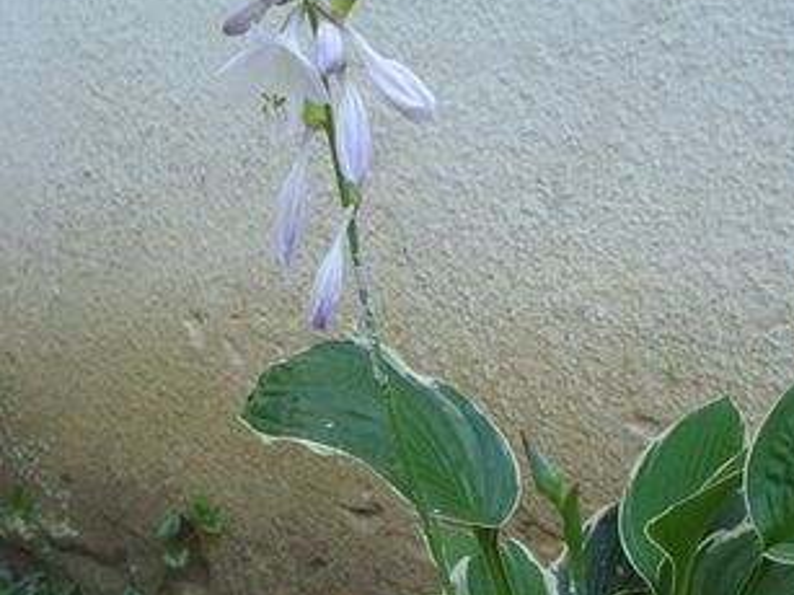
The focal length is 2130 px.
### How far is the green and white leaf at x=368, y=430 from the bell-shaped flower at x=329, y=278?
0.24 m

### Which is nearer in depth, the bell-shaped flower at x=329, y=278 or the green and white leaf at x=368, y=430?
The bell-shaped flower

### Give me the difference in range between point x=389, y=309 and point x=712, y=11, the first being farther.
0.22 m

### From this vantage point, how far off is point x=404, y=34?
1.34 m

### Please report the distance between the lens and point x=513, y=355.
1.33 m

